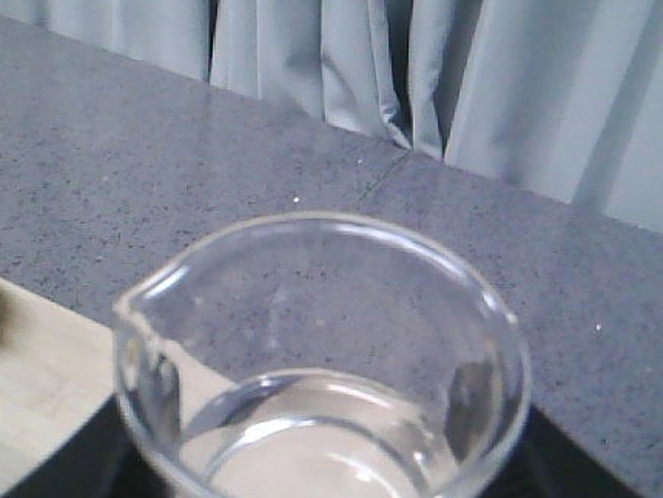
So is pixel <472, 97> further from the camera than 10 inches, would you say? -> Yes
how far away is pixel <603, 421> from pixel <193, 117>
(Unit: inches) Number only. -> 15.6
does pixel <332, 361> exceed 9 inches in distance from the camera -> No
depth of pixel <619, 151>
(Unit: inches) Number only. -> 23.2
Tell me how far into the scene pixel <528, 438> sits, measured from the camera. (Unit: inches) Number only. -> 3.6
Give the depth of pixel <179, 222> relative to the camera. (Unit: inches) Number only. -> 19.2
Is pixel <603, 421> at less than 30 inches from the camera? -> Yes
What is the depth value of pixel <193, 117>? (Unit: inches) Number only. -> 24.6
